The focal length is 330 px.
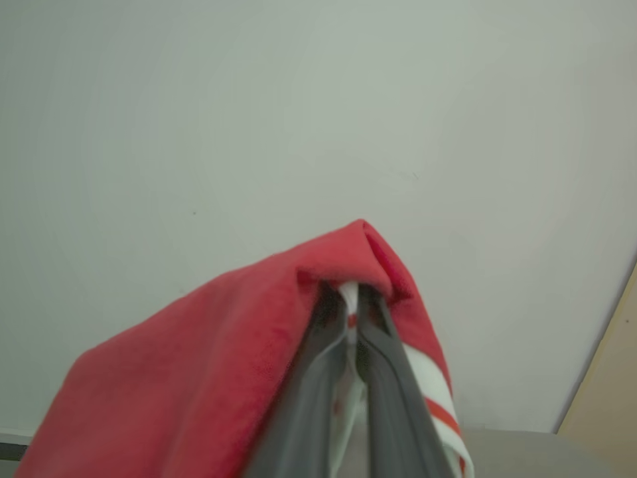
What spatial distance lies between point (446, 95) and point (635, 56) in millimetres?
620

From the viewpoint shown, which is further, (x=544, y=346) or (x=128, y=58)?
(x=544, y=346)

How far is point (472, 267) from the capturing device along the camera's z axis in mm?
817

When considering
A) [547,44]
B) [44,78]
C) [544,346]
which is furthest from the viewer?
[544,346]

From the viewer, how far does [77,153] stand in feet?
2.025

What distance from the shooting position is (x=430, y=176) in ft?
2.490

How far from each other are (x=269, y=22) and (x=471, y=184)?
559mm

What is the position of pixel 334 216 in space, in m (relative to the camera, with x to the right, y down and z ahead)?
(0.036, -0.051, 0.732)

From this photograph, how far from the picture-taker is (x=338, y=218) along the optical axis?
0.728 meters

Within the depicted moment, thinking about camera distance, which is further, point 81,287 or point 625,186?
point 625,186

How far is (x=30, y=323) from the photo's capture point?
0.636 m

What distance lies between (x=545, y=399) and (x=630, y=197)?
27.91 inches

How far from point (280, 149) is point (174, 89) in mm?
210

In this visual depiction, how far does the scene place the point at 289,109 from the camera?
0.682m

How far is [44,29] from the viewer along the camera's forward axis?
1.896 ft

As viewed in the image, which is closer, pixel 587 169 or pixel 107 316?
pixel 107 316

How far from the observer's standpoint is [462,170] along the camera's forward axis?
0.771 metres

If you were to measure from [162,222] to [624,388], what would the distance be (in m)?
1.347

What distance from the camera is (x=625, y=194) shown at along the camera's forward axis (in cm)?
87.8

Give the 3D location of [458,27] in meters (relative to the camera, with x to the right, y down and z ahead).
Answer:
(0.313, -0.476, 0.719)

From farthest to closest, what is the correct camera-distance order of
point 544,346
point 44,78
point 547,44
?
1. point 544,346
2. point 547,44
3. point 44,78

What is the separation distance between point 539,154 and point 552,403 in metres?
0.833

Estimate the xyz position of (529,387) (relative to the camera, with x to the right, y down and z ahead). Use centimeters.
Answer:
(67.5, 47.7, 92.7)
